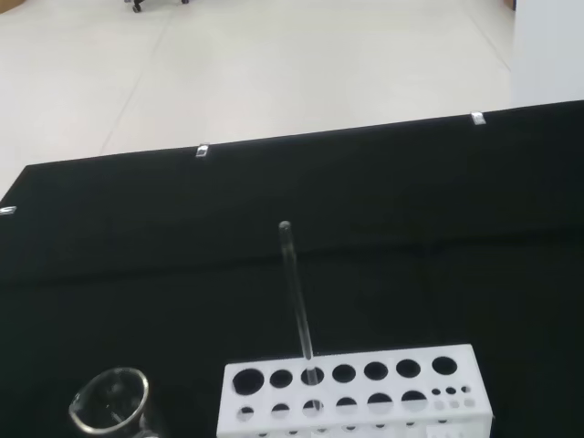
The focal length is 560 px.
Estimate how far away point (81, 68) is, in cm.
332.6
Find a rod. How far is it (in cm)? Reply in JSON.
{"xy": [297, 290], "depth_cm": 44.9}
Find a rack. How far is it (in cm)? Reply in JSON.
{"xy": [351, 391], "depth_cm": 48.5}
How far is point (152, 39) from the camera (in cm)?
360.0
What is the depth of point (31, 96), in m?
3.096
